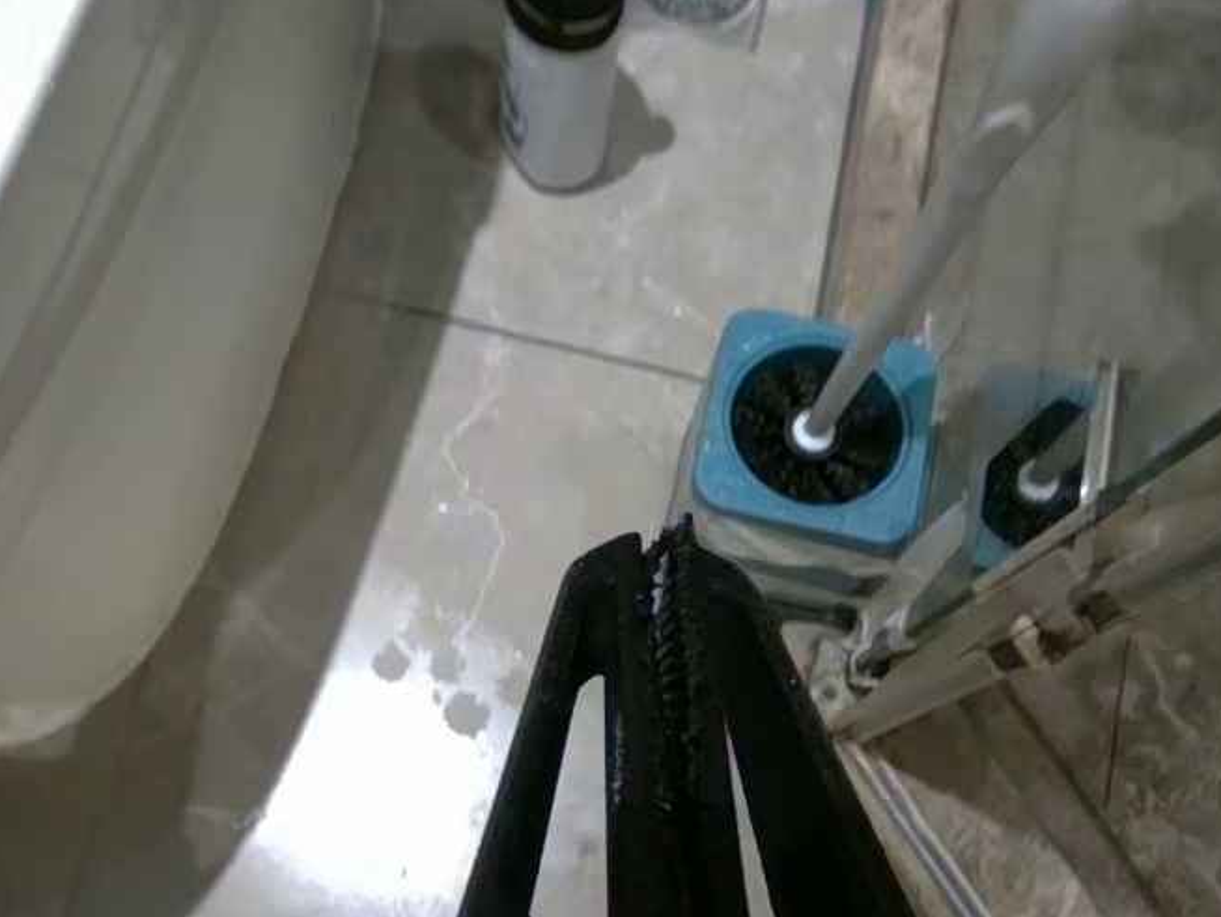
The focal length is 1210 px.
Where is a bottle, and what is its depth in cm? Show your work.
Pixel: (549, 161)
Edges: (504, 72), (615, 77)
Apparent span = sqrt((615 - 504)^2 + (77 - 72)^2) = 111 px
Real span: about 6.3 cm
Depth = focal length * real span / apparent span = 1210 * 6.3 / 111 = 68.7 cm
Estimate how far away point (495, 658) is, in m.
0.699
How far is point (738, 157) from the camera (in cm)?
77.8
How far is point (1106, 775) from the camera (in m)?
0.664
